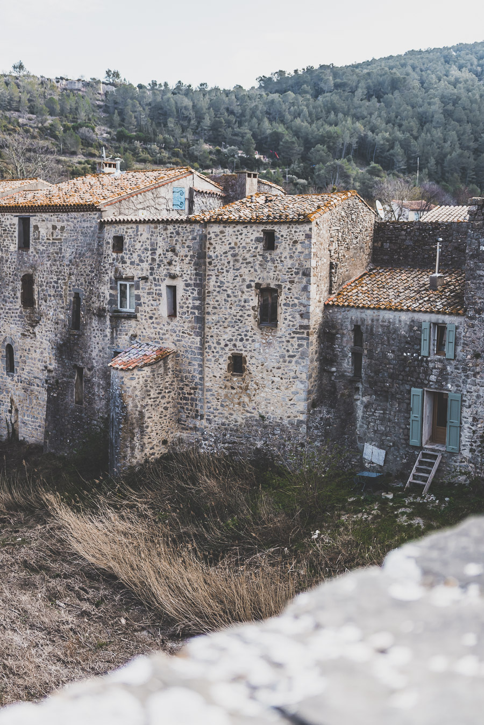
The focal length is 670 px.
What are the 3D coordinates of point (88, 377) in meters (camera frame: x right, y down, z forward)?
(-4.98, 0.50, 21.59)

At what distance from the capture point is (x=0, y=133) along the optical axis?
5625cm

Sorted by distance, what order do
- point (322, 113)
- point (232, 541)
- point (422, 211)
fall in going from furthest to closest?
point (322, 113) > point (422, 211) > point (232, 541)

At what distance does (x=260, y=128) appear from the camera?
221ft

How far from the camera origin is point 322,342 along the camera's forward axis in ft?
60.1

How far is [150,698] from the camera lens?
2164 millimetres

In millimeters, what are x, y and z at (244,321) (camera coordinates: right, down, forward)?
(68, -1133, 18578)

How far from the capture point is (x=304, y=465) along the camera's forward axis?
17312 millimetres

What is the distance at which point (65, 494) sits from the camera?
19.4 metres

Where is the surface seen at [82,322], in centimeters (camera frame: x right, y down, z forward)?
(-514, -129, 2148)

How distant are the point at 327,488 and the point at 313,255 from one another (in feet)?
19.7

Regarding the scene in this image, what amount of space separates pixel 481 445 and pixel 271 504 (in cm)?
528

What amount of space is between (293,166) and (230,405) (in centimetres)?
4359

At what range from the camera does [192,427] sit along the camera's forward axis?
64.8 feet

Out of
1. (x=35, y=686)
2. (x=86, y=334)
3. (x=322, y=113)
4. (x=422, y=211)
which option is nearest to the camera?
(x=35, y=686)

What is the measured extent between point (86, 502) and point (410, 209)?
3543 centimetres

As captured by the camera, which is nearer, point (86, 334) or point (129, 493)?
point (129, 493)

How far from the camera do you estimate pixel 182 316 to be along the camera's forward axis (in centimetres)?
1944

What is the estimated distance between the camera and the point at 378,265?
20.7 meters

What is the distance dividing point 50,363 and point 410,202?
3554 cm

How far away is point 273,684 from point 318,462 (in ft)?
51.3

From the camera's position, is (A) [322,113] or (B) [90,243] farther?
(A) [322,113]

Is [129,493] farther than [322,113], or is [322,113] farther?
[322,113]
